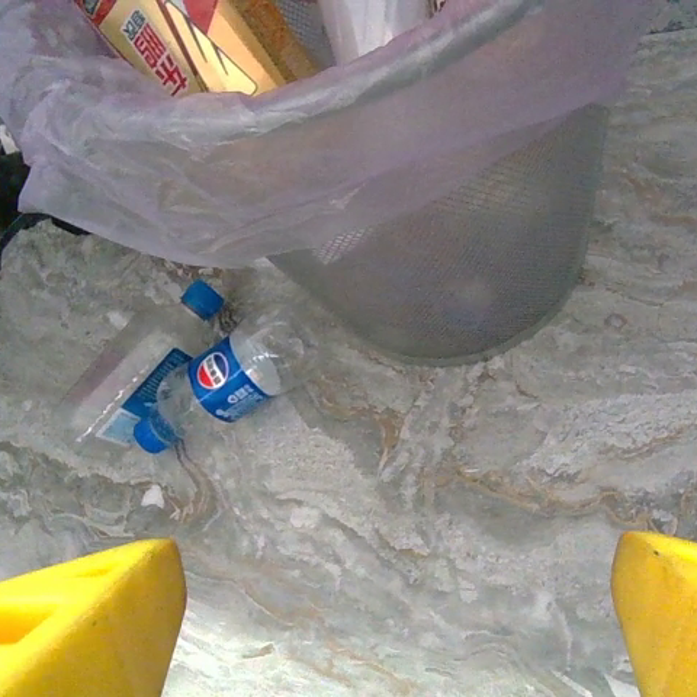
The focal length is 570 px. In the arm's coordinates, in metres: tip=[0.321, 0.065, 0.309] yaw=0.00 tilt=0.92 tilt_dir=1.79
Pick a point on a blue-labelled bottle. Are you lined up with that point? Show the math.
Blue-labelled bottle: at (231, 378)
Going straight down, the gripper lands at: (530, 603)
Error right in the image ≈ -0.187 m
Error up in the image ≈ 0.149 m
Image right, in the arm's axes = (cos(yaw), sin(yaw)) = (cos(0.00), sin(0.00)) = (1.000, 0.000)
Image up, in the arm's axes = (-sin(yaw), cos(yaw)) = (0.000, 1.000)
Move = error right · image right + error up · image up = -0.187 · (1.000, 0.000) + 0.149 · (0.000, 1.000) = (-0.187, 0.149) m
Goal = tip + move = (0.321, 0.065) + (-0.187, 0.149) = (0.134, 0.214) m
Length of the move = √((-0.187)² + 0.149²) = 0.239 m
Lined up (within 0.02 m)? 0.239 ≥ 0.02, so no
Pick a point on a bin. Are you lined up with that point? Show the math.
Bin: at (478, 262)
Going straight down, the gripper lands at: (530, 603)
Error right in the image ≈ 0.003 m
Error up in the image ≈ 0.153 m
Image right, in the arm's axes = (cos(yaw), sin(yaw)) = (cos(0.00), sin(0.00)) = (1.000, 0.000)
Image up, in the arm's axes = (-sin(yaw), cos(yaw)) = (0.000, 1.000)
Move = error right · image right + error up · image up = 0.003 · (1.000, 0.000) + 0.153 · (0.000, 1.000) = (0.003, 0.153) m
Goal = tip + move = (0.321, 0.065) + (0.003, 0.153) = (0.324, 0.218) m
Length of the move = √(0.003² + 0.153²) = 0.153 m
Lined up (within 0.02 m)? 0.153 ≥ 0.02, so no
